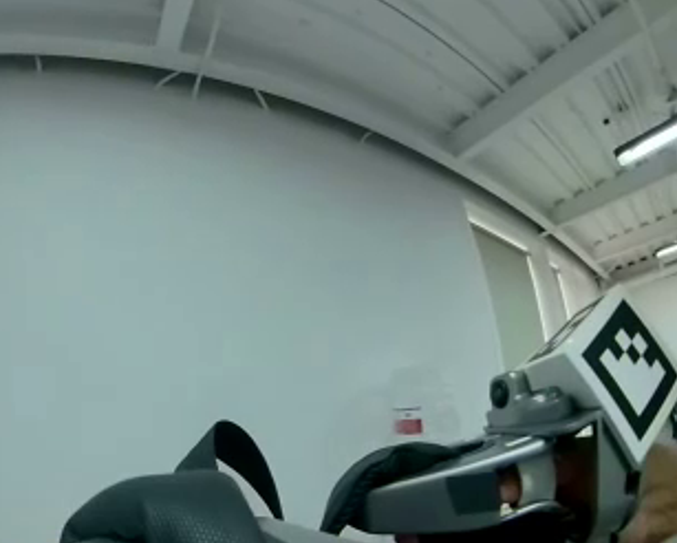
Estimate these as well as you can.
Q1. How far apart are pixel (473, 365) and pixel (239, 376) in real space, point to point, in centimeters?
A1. 145.9 centimeters

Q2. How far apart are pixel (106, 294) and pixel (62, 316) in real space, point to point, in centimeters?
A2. 16.4 centimeters

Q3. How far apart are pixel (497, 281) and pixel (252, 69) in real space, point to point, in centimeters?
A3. 223.4 centimeters

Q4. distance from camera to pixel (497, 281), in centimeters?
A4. 273.3 centimeters

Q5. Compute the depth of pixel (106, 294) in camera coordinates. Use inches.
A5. 35.7 inches

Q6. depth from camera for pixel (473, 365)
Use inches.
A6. 77.5 inches

